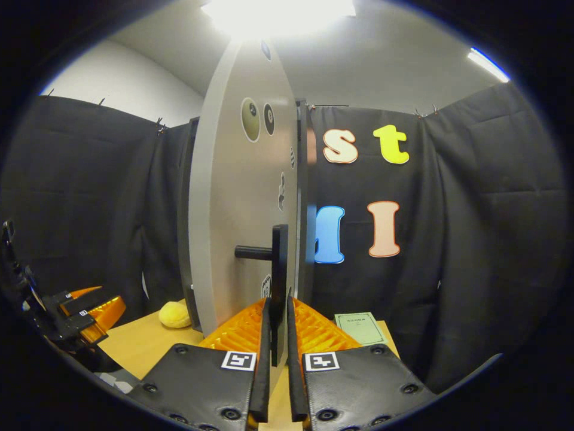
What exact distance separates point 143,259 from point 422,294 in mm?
1643

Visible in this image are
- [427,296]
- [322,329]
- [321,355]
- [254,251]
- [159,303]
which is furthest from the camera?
[159,303]

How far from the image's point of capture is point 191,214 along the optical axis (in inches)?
4.16

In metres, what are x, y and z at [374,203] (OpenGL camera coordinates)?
(0.429, 0.066, -0.862)

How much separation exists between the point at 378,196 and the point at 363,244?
0.280 m

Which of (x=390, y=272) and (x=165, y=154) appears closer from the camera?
(x=390, y=272)

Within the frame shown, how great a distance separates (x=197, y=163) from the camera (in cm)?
10.5

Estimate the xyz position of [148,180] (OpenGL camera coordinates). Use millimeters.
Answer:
(-938, 278, -1027)

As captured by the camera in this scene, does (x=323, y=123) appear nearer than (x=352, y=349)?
No

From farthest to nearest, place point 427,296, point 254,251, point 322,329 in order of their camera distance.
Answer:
point 427,296, point 254,251, point 322,329

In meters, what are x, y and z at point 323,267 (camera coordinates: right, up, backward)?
(0.176, -0.282, -0.876)

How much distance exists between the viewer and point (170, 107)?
4.903ft

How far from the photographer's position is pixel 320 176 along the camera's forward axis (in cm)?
92.2

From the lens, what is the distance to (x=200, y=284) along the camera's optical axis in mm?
104

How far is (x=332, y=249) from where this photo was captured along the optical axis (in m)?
0.871

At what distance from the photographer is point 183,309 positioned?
2.187ft

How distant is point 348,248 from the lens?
0.865 metres

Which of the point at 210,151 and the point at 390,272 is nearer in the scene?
the point at 210,151

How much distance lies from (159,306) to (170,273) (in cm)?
35.2

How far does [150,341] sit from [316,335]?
82.4 centimetres

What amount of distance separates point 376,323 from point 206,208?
809mm

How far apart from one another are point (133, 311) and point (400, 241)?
5.253ft

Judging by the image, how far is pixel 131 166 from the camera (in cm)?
89.7
